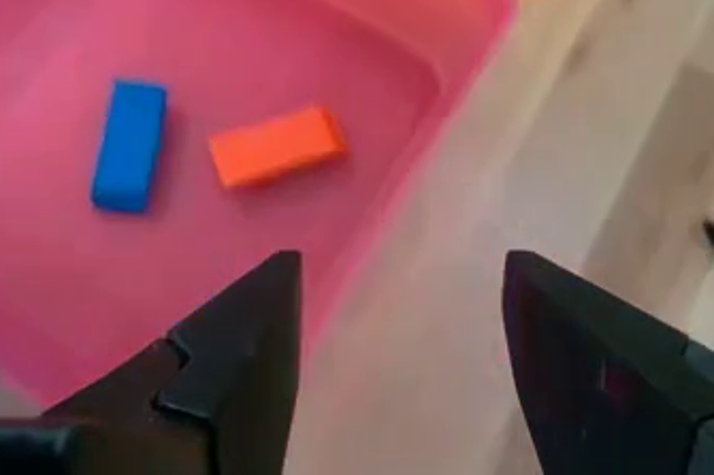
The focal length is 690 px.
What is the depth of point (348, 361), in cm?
24.7
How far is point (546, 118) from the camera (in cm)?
28.2
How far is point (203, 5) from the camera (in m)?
0.29
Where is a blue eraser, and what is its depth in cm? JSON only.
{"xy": [122, 184], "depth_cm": 25.1}
